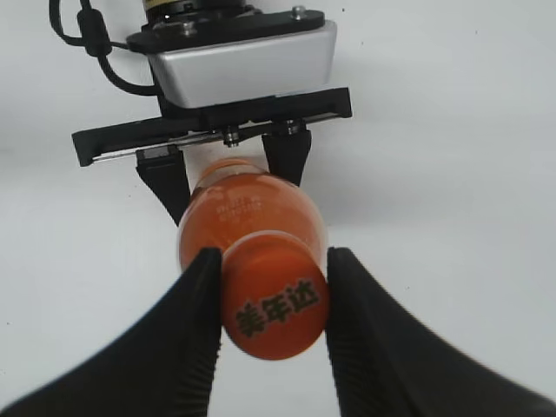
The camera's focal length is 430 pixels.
**What's the z-distance of the orange cap at (273, 303) from the camera (centimeters)?**
Approximately 10.8 cm

**From the viewpoint of this shot, is point (254, 312) under 5 cm away? Answer yes or no.**
No

**Estimate how far from the lens point (248, 253) is. I need it in centimeters.**
Approximately 11.3 cm

**farther from camera: point (303, 47) or point (49, 339)?**
Point (49, 339)

**In this photo, does point (224, 354) lie less than 80 cm from the point the shot was taken from? Answer yes or no.**
Yes

**How far away from the viewer does point (192, 32) sit (centimeters)?**
Approximately 16.3 cm

